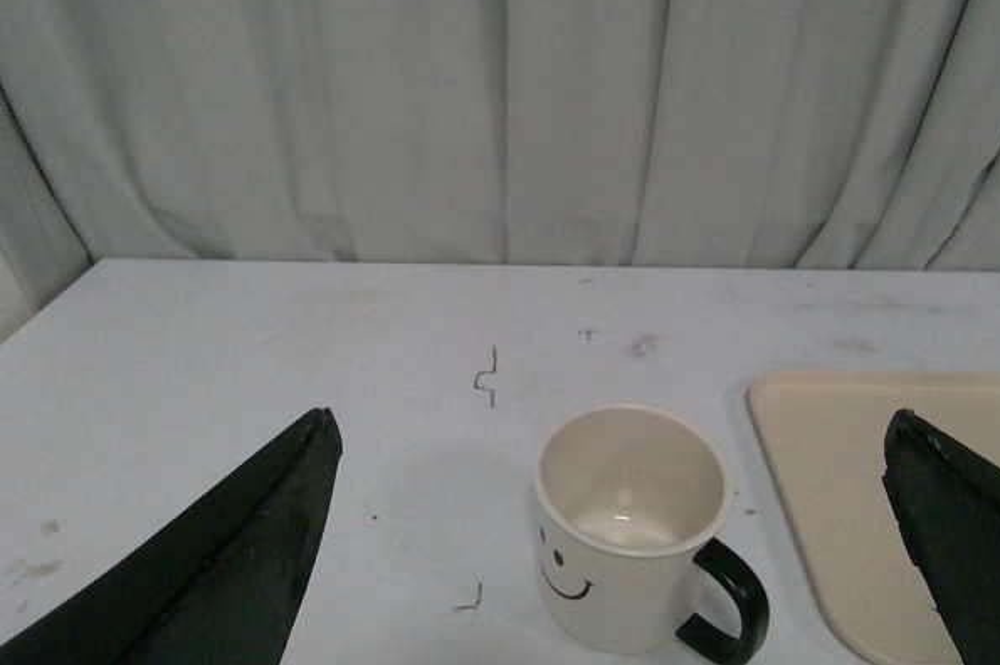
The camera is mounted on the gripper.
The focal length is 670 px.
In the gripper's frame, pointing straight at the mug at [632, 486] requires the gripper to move down.
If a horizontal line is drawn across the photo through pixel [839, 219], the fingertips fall below it.
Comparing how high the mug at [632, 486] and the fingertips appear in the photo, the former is lower.
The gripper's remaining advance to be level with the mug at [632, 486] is 7.7 in.
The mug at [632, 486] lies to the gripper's right.
